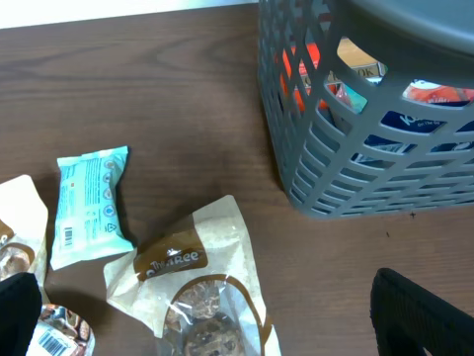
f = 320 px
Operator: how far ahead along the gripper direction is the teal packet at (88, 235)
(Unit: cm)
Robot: 19.4 centimeters ahead.
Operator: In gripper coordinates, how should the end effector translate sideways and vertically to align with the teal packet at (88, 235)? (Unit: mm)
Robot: Move 103 millimeters left and 122 millimeters down.
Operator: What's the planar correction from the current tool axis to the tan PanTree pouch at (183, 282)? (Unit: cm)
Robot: Go 0.6 centimeters left and 13.5 centimeters down.
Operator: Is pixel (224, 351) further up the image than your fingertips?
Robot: No.
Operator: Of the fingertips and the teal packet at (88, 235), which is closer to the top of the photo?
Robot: The teal packet at (88, 235) is closer to the top edge than the fingertips.
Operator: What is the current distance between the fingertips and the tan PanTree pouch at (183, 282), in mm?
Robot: Close to 197 millimeters.
